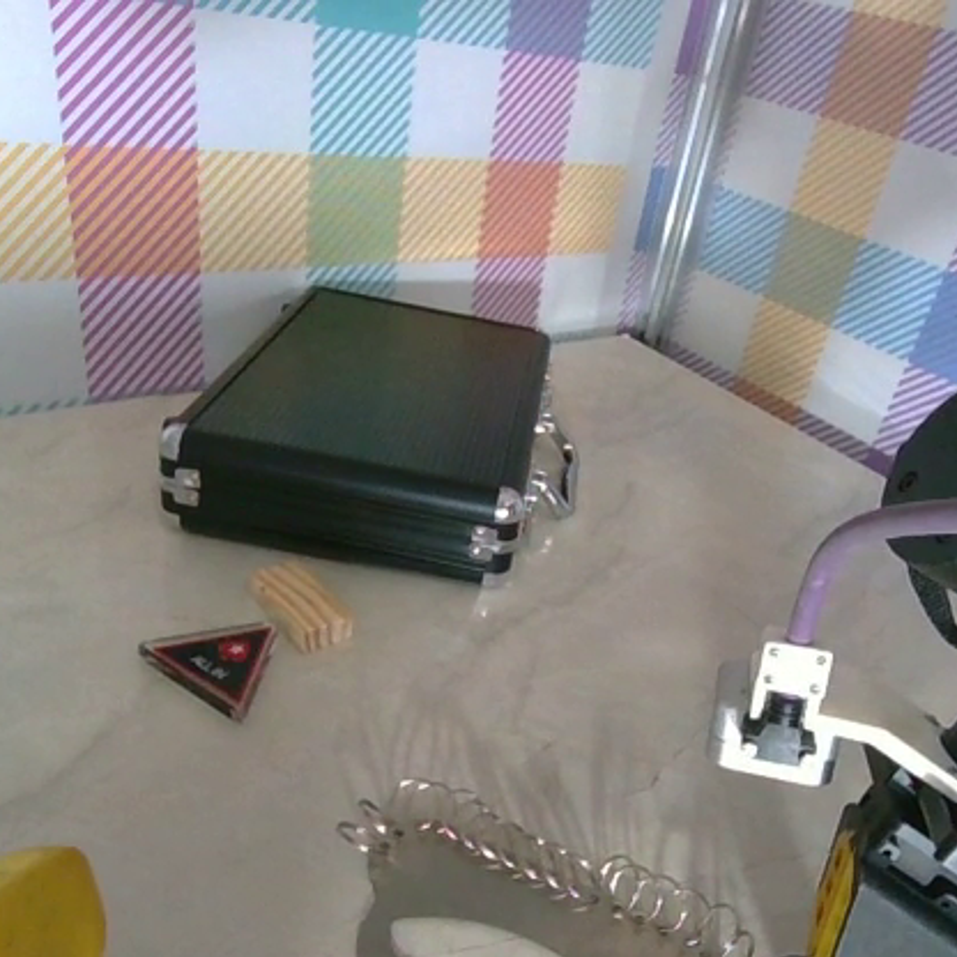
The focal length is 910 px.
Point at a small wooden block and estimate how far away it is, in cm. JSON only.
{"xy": [291, 592], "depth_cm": 48.3}
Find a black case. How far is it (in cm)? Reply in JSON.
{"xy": [371, 431], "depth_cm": 54.0}
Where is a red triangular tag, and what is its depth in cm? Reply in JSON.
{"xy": [219, 665], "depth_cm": 43.4}
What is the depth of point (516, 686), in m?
0.474
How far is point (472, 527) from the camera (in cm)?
50.9
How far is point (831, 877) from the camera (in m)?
0.323
